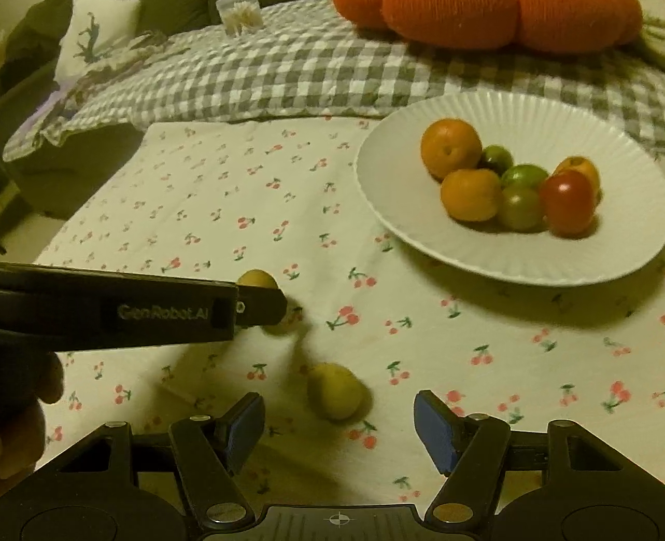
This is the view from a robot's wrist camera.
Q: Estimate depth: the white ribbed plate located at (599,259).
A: 165 mm
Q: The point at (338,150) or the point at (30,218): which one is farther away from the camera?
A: The point at (30,218)
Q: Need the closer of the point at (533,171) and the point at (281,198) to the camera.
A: The point at (533,171)
